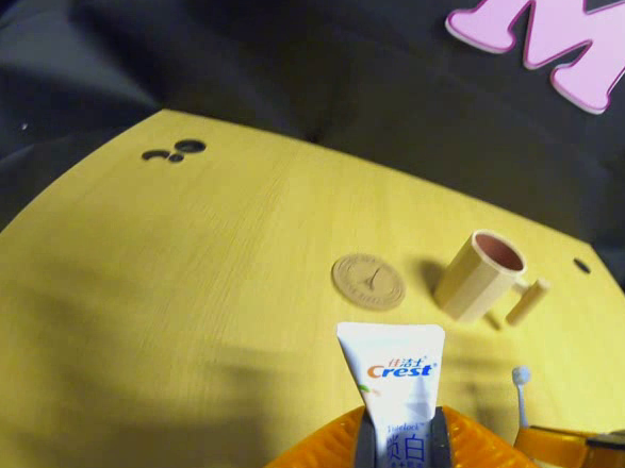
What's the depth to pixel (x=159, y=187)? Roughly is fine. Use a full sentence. The depth of pixel (x=159, y=187) is 0.43 metres.
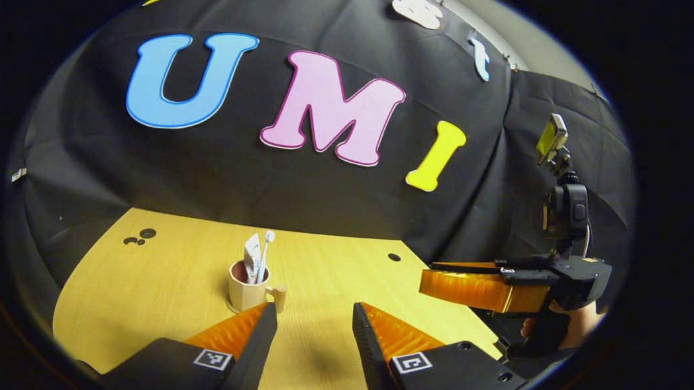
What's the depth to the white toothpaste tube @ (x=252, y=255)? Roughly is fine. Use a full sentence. The depth of the white toothpaste tube @ (x=252, y=255) is 0.33 metres.
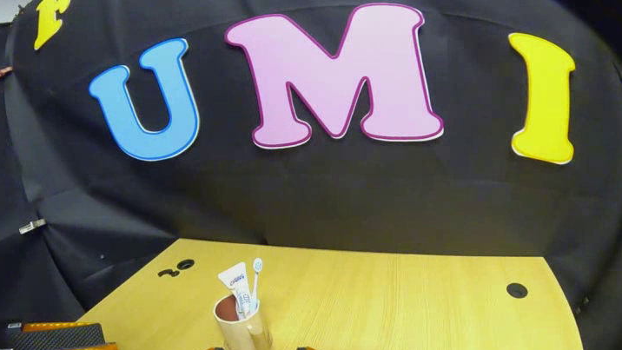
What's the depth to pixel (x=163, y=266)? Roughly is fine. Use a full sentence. The depth of pixel (x=163, y=266) is 0.71 metres.
